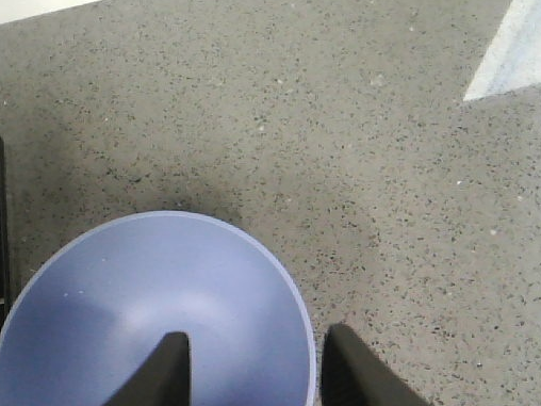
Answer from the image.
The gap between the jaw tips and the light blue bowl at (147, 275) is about 19.7 cm.
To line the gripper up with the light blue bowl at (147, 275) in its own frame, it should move 6.3 cm to the left and 6.3 cm down.
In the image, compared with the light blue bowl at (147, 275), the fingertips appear lower.
